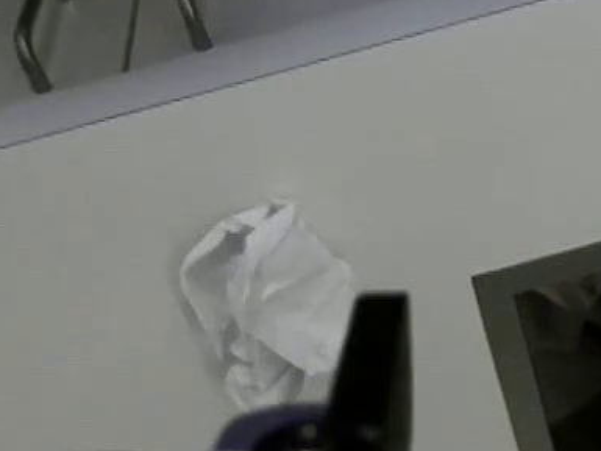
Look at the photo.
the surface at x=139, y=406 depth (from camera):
578 millimeters
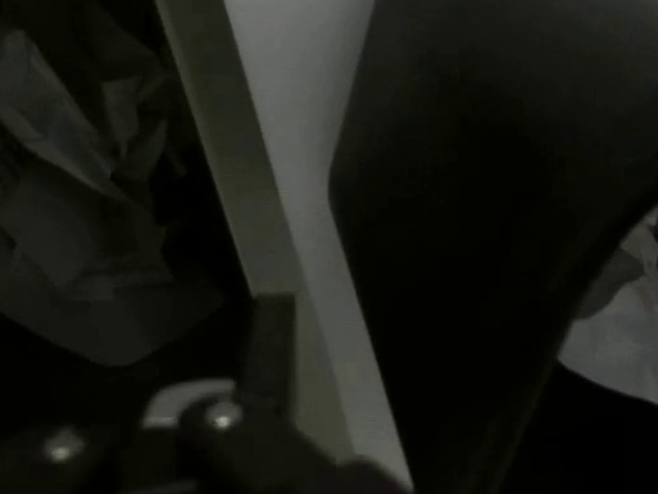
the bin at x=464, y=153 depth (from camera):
175 millimeters
